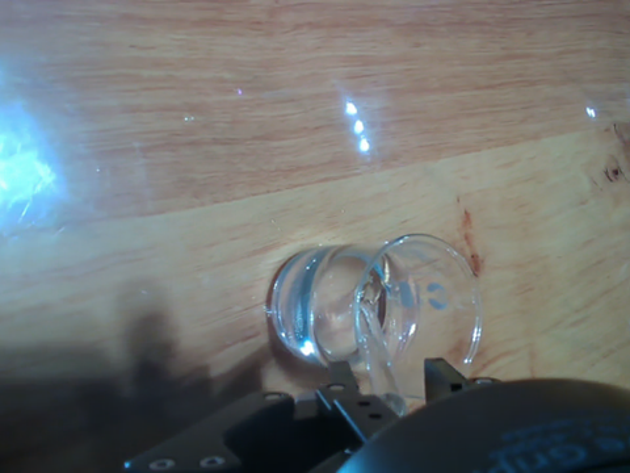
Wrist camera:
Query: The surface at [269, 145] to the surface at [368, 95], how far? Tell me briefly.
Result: That's roughly 0.085 metres.
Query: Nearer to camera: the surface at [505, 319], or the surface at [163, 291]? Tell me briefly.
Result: Closer: the surface at [163, 291]
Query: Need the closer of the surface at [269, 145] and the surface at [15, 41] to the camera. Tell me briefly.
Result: The surface at [15, 41], by the look of it.
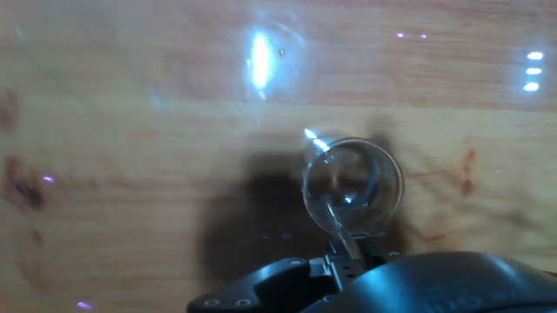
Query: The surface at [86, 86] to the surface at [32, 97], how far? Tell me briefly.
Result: That's roughly 0.054 metres.
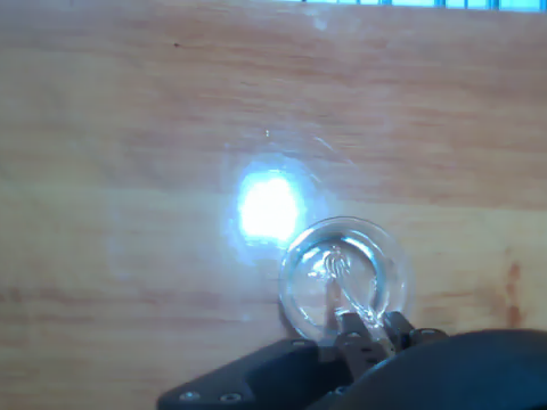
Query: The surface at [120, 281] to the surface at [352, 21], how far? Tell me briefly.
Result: That's roughly 0.270 metres.
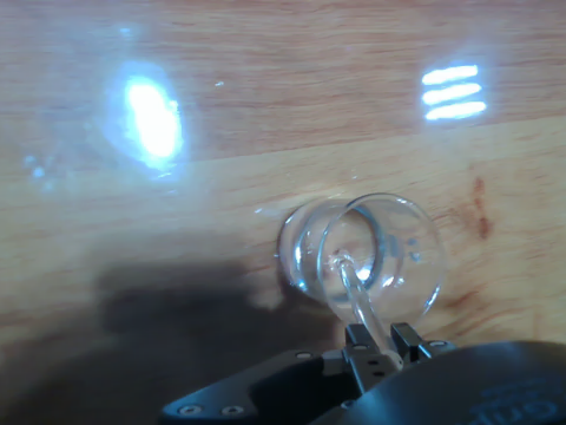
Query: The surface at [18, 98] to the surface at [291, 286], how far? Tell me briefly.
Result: That's roughly 0.223 metres.
